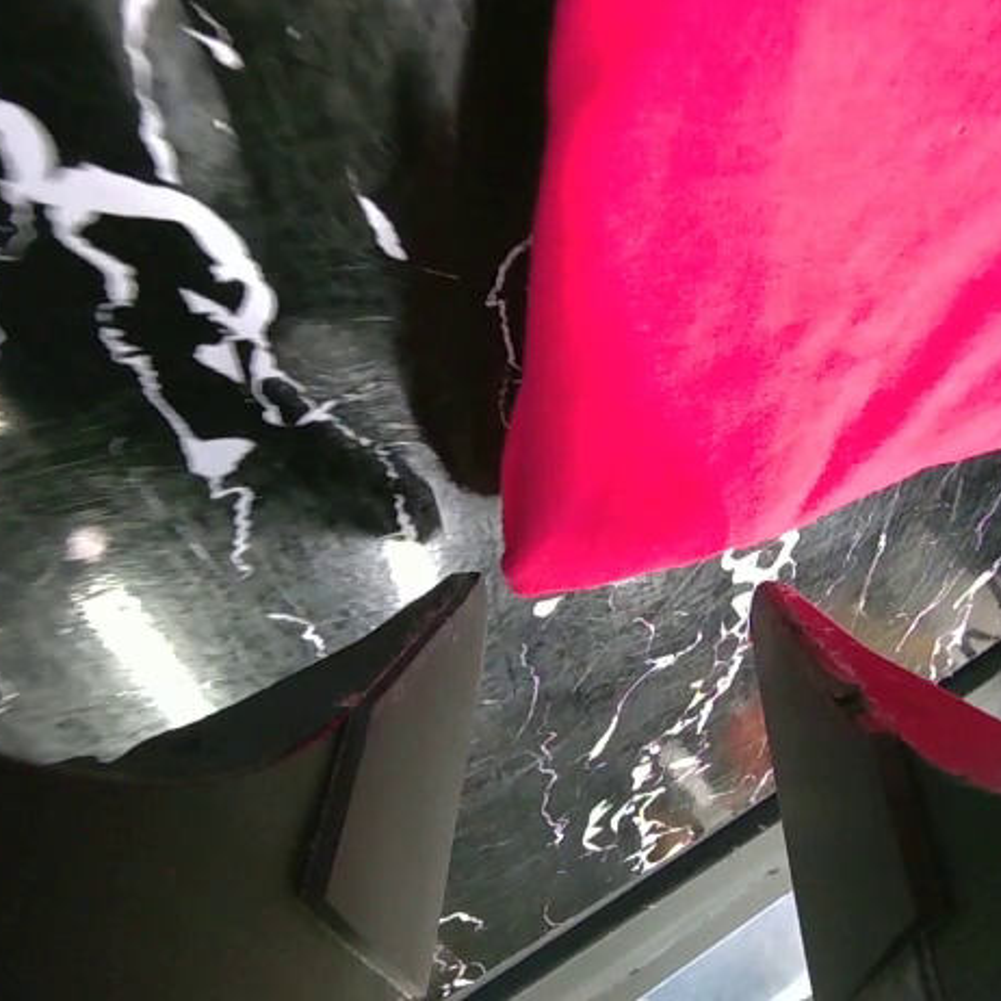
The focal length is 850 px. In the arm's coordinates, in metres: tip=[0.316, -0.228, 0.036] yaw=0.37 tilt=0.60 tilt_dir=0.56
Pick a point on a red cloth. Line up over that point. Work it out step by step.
Red cloth: pixel (882, 219)
Going straight down, the gripper lands at: (547, 512)
Gap right in the image ≈ 0.056 m
Gap up in the image ≈ 0.055 m
Image right, in the arm's axes = (cos(yaw), sin(yaw)) = (cos(0.37), sin(0.37)) = (0.932, 0.362)
Image up, in the arm's axes = (-sin(yaw), cos(yaw)) = (-0.362, 0.932)
Move = gap right · image right + gap up · image up = 0.056 · (0.932, 0.362) + 0.055 · (-0.362, 0.932) = (0.032, 0.072) m
New position = tip + move = (0.316, -0.228) + (0.032, 0.072) = (0.348, -0.156) m
Length of the move = √(0.032² + 0.072²) = 0.079 m
Already lined up (within 0.02 m)? 0.079 ≥ 0.02, so no
